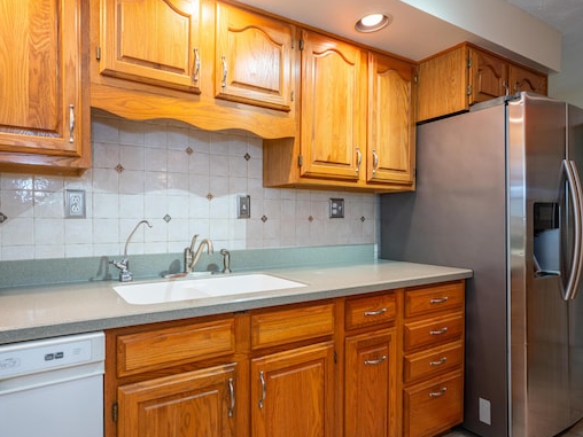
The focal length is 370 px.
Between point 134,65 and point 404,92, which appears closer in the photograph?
point 134,65

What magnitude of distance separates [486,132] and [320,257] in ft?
3.62

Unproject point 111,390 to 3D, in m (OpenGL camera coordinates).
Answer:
(-0.52, -0.50, -1.06)

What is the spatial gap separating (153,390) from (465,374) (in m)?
1.65

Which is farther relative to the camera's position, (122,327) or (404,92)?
(404,92)

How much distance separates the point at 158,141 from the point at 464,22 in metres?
1.61

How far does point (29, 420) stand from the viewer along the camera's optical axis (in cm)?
94

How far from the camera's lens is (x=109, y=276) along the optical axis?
5.24 feet

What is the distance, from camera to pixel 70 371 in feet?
3.26

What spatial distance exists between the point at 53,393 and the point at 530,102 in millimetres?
2189

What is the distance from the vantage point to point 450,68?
2.11 m

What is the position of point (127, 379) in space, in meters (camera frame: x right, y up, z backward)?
(-0.49, -0.48, -1.09)

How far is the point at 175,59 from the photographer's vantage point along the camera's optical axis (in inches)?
57.4

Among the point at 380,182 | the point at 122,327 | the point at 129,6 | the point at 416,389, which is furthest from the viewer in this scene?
the point at 380,182

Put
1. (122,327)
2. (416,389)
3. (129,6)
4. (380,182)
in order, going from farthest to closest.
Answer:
1. (380,182)
2. (416,389)
3. (129,6)
4. (122,327)

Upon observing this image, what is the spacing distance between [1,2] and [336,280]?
1.54 metres

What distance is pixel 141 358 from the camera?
1.10 metres

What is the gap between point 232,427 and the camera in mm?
1264

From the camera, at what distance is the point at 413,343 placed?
1789 mm

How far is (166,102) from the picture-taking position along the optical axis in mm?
1467

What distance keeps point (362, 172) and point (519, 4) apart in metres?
1.26

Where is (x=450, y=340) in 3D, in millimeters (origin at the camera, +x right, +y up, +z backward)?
(822, -631, -1950)

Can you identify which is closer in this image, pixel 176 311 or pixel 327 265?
pixel 176 311
